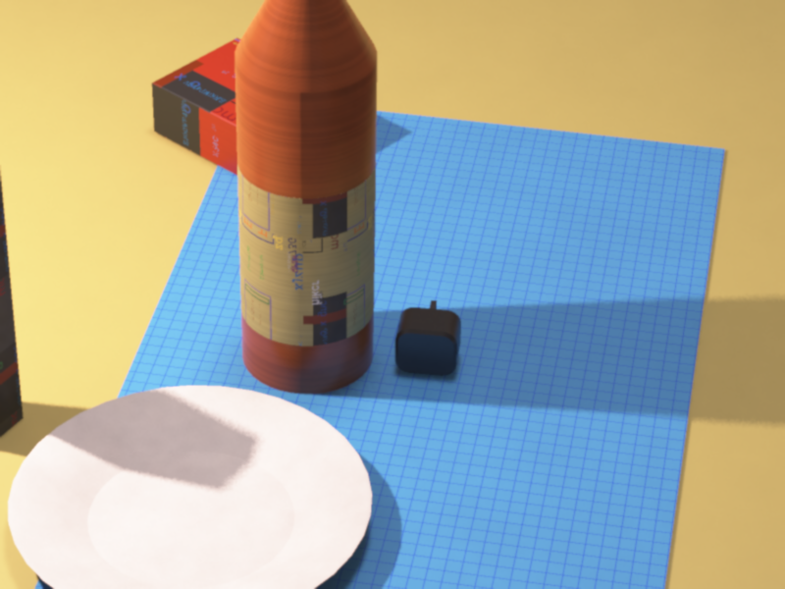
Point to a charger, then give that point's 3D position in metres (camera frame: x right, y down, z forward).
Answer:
(428, 341), at (0.024, 0.031, 1.657)

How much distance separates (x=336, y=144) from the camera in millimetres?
1548

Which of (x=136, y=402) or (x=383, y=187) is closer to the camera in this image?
(x=136, y=402)

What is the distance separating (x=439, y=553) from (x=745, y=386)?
10.52 inches

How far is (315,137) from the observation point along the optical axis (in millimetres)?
1540

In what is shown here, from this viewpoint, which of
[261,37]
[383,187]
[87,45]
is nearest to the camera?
[261,37]

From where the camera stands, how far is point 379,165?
1.879m

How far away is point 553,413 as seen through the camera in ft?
5.398

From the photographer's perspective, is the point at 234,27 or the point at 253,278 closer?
the point at 253,278

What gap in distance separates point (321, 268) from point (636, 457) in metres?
0.235

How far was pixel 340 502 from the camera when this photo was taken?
1.550 m

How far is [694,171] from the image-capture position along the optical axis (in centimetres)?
188.0

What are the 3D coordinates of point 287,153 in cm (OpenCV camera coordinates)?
(-6.4, -8.6, 154.8)

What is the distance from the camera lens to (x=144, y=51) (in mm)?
2011

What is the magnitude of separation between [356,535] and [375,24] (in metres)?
0.647

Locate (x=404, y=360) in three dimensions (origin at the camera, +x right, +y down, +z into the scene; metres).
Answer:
(0.008, 0.044, 1.670)

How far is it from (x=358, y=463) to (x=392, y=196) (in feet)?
1.076

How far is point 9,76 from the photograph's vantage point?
1.978 m
